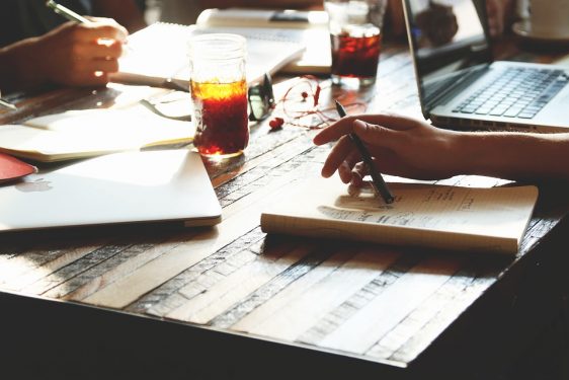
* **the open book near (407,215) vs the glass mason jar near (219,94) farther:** glass mason jar
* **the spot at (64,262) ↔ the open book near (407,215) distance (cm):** 32
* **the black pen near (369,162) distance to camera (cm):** 128
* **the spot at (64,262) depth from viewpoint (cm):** 115
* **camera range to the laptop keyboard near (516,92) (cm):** 165
